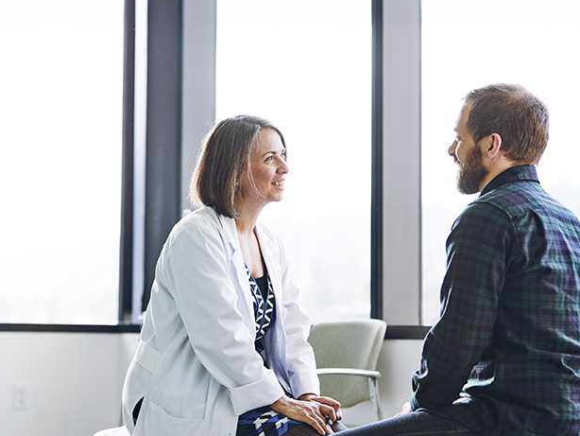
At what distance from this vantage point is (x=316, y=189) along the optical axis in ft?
13.1

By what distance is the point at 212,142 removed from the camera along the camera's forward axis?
7.85 feet

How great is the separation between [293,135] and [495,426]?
2380mm

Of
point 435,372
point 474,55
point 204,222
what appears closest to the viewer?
point 435,372

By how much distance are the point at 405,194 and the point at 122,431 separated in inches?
66.3

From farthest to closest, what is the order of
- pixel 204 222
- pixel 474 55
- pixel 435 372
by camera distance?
pixel 474 55 → pixel 204 222 → pixel 435 372

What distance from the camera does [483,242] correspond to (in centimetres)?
180

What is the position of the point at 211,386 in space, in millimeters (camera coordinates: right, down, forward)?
(-192, 410, 2189)

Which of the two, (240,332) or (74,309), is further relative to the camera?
(74,309)

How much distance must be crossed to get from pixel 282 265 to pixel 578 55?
6.09 feet

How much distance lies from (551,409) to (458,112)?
2.26 feet

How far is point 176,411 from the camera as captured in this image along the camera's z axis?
2.17m

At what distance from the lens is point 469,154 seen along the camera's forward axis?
2.00 meters

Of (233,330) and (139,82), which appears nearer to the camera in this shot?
(233,330)

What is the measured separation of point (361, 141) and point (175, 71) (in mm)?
911

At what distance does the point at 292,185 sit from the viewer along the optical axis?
4004 mm

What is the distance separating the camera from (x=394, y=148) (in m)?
3.87

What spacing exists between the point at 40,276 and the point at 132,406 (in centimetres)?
188

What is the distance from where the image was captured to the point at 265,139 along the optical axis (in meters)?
2.42

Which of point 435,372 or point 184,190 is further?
point 184,190

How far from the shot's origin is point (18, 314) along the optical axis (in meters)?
3.96

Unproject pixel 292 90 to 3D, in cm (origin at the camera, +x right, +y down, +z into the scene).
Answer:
(1, -58, 406)

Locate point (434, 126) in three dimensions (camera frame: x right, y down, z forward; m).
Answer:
(0.62, -0.40, 3.88)
